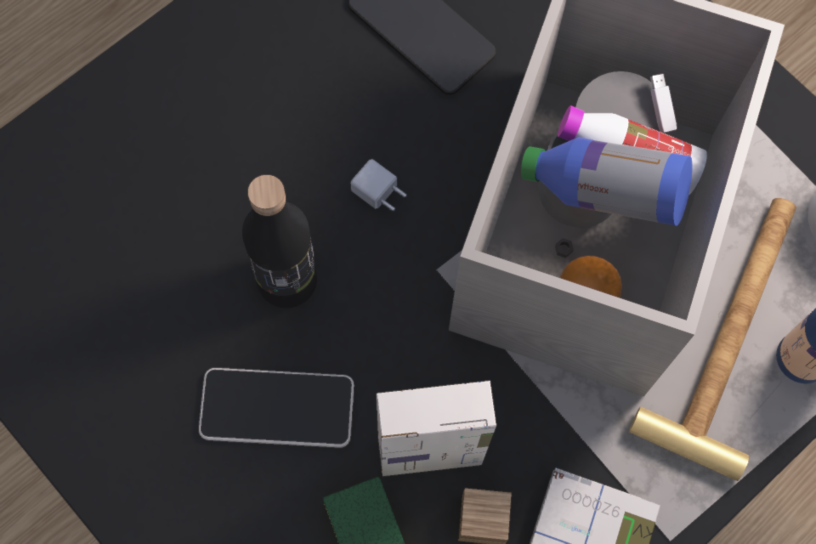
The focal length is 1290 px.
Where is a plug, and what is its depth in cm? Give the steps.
Pixel: (375, 184)
Endpoints: (368, 202), (390, 172)
Apparent size = sqrt((390 - 368)^2 + (202 - 172)^2) = 37 px
Real size ≈ 3.8 cm
Depth = focal length * real size / apparent size = 1290 * 3.8 / 37 = 132.5 cm
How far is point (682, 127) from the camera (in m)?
1.342
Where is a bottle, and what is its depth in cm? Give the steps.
Pixel: (614, 178)
Endpoints: (522, 161), (688, 191)
Apparent size = sqrt((688 - 522)^2 + (191 - 161)^2) = 169 px
Real size ≈ 14.8 cm
Depth = focal length * real size / apparent size = 1290 * 14.8 / 169 = 113.0 cm
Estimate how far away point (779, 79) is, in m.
1.367
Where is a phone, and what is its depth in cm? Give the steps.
Pixel: (276, 407)
Endpoints: (202, 403), (351, 411)
Apparent size = sqrt((351 - 202)^2 + (411 - 403)^2) = 149 px
Real size ≈ 14.3 cm
Depth = focal length * real size / apparent size = 1290 * 14.3 / 149 = 123.8 cm
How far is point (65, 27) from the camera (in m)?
2.333
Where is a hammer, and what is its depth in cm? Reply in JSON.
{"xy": [722, 360], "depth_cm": 123.9}
